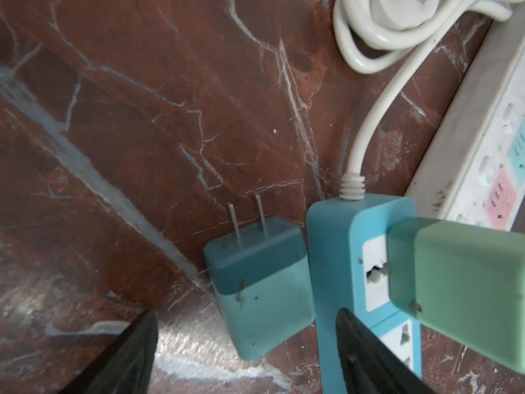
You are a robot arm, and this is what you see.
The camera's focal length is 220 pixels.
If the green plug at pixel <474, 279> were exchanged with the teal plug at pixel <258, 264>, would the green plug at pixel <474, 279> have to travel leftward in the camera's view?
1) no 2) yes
2)
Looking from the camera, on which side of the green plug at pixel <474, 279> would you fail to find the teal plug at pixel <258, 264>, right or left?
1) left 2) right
2)
